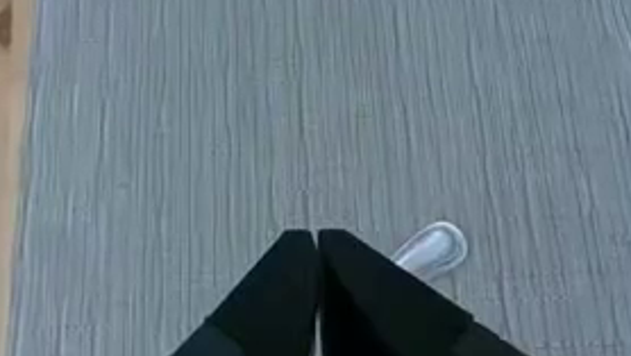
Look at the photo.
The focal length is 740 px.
the depth at pixel (x=66, y=323), in cm? Round it. Format: JSON
Answer: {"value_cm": 33}
Which of pixel (x=548, y=291) and pixel (x=3, y=12) is at the front, depth-wise? Format: JSON
Answer: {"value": "pixel (x=548, y=291)"}
what's the real distance pixel (x=64, y=205) to pixel (x=35, y=280)
Report lengths in cm. Round it. Format: JSON
Answer: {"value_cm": 4}
Depth estimate for pixel (x=64, y=205), please. Report lengths in cm. Round it. Format: JSON
Answer: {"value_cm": 35}
Say how far pixel (x=3, y=12) is from pixel (x=473, y=94). Report lengths in cm. Round it. Format: JSON
Answer: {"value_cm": 25}
Find the depth of pixel (x=35, y=280). Report lengths in cm. Round it. Format: JSON
Answer: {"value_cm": 34}
Let me know the depth of pixel (x=480, y=19). Report lengths in cm. Round it. Format: JSON
Answer: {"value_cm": 37}
